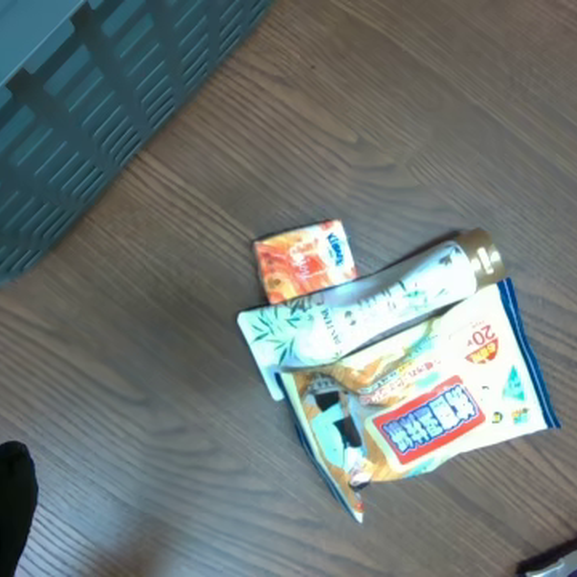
Q1. In this wrist-cam shot, is the snack bag located at (436, 393) on the left or the right side of the fingers?
A1. Right.

Q2. Estimate the camera's range to the snack bag located at (436, 393). Report lengths in cm. Round it.
A2. 42 cm.

Q3. What advance is still needed to bring the fingertips level with the packet located at (305, 257) (cm)? Round it.
A3. 31 cm.

